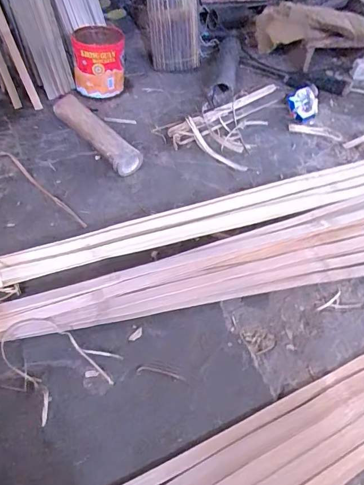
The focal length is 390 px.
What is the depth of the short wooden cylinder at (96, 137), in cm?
100.5
